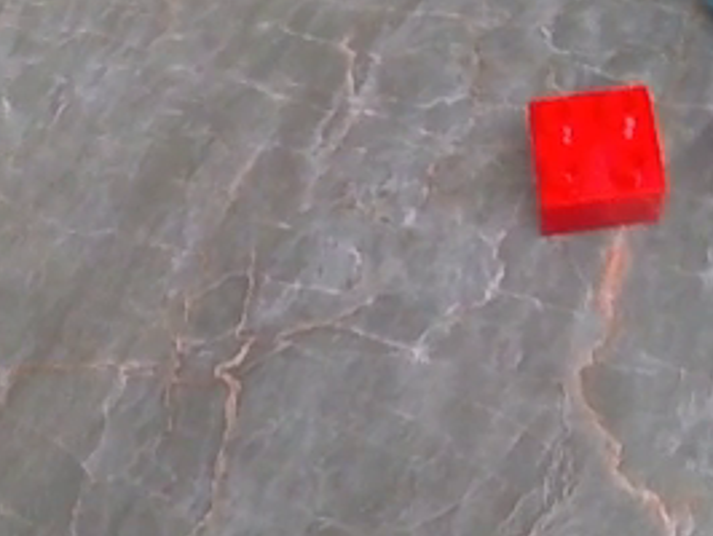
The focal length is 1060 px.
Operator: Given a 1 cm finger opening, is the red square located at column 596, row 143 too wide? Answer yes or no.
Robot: Yes
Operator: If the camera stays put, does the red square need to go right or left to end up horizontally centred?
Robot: Left
